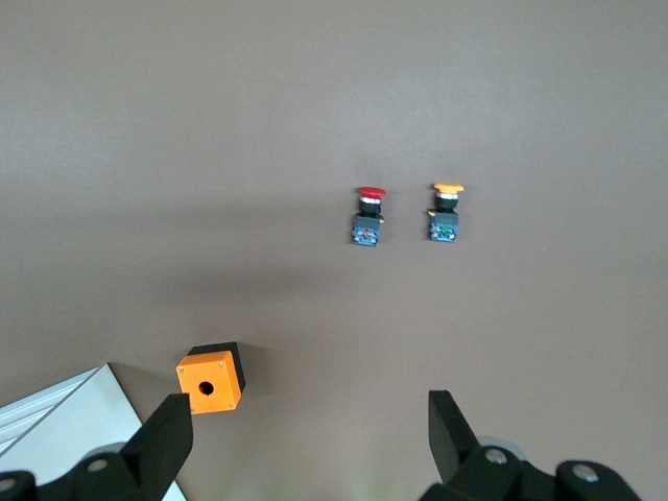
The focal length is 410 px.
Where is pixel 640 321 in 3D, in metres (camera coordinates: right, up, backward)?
(0.450, -0.103, -0.592)

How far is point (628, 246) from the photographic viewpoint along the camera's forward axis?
1.861 feet

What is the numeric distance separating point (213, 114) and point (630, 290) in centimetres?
64.3

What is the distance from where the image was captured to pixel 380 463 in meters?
0.660

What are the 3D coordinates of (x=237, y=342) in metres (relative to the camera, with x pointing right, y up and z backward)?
(-0.151, -0.139, -0.617)

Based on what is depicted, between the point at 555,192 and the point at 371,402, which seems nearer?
the point at 555,192

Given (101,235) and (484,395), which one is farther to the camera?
(484,395)

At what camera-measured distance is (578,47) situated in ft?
1.678

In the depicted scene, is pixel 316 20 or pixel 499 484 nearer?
pixel 499 484

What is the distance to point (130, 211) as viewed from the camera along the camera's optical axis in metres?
0.576

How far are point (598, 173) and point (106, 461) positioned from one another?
0.629 m

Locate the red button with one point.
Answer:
(367,217)

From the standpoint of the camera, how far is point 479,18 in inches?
19.96

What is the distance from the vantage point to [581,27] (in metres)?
0.506

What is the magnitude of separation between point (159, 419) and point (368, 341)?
1.644 ft

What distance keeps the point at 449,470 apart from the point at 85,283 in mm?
632

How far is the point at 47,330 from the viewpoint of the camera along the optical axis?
62.1 centimetres

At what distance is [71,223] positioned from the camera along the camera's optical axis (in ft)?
1.911
